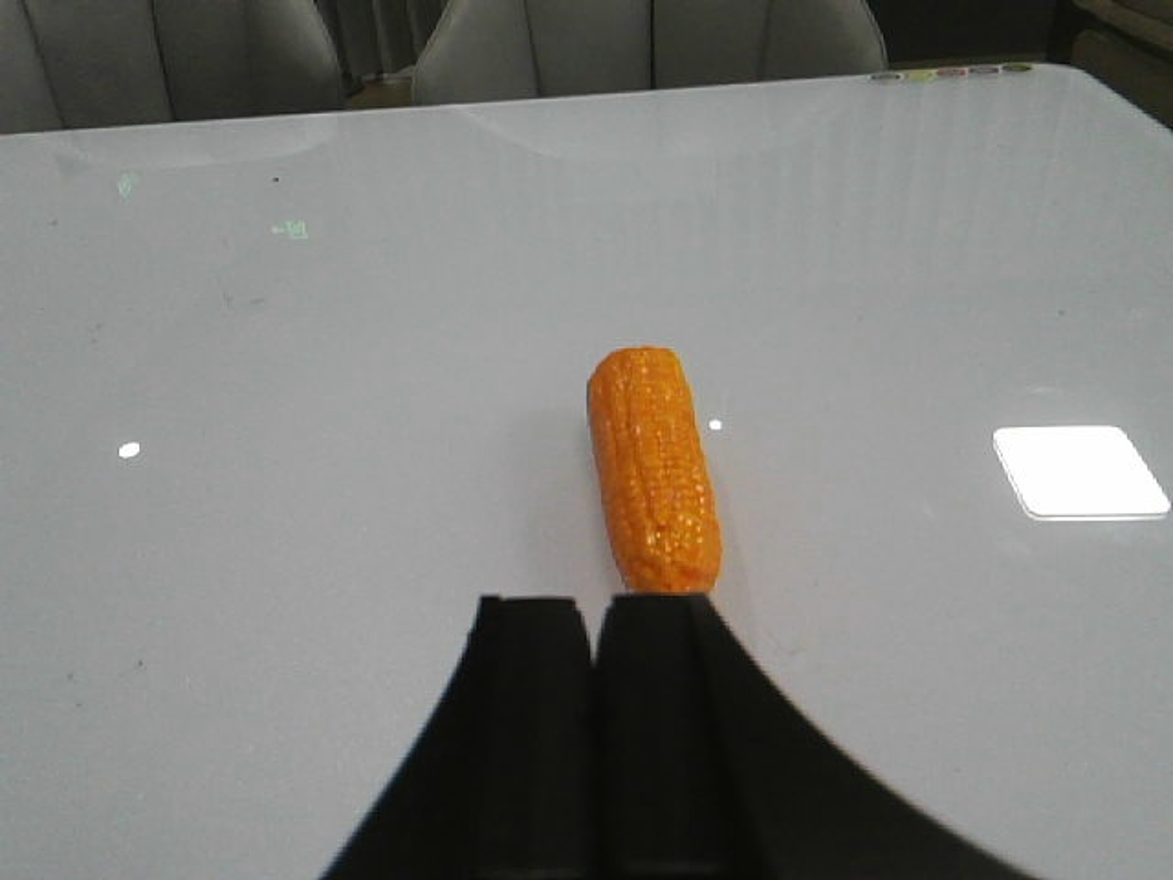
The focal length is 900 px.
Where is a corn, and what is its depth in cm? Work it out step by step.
Pixel: (649, 457)
Edges: (600, 482), (704, 462)
Span in pixels = √((704 - 600)² + (482 - 462)²) = 106 px
Physical span ≈ 3.9 cm
Depth = focal length × physical span / span in pixels = 900 × 3.9 / 106 = 33.1 cm
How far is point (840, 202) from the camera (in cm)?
60.0
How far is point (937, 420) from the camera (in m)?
0.398
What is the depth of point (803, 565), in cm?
33.4
